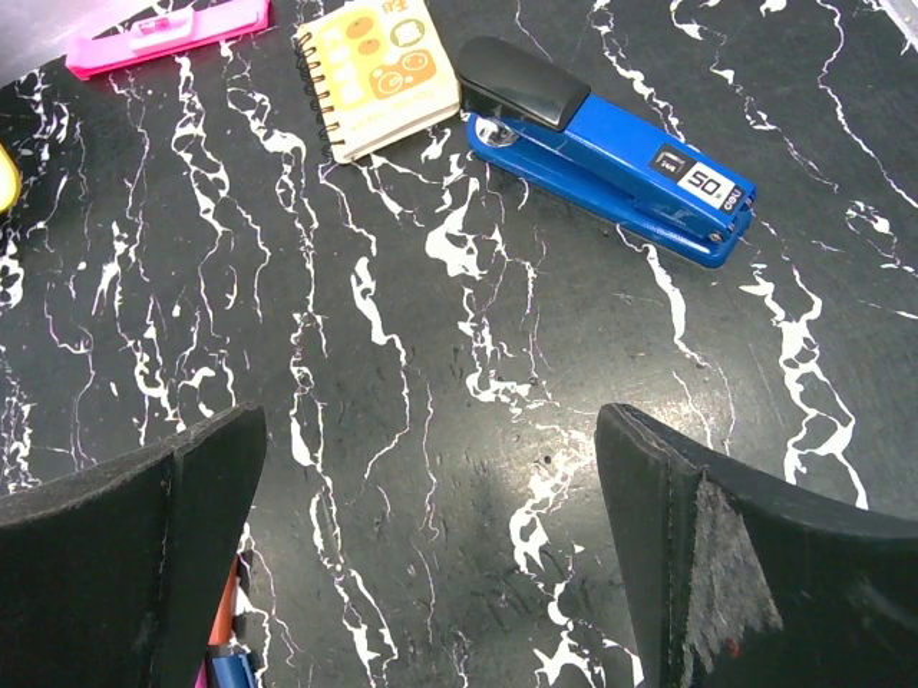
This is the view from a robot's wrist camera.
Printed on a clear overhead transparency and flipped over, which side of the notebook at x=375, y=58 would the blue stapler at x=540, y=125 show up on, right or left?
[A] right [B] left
[B] left
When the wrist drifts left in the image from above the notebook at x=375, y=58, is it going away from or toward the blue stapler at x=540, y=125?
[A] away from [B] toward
[A] away from
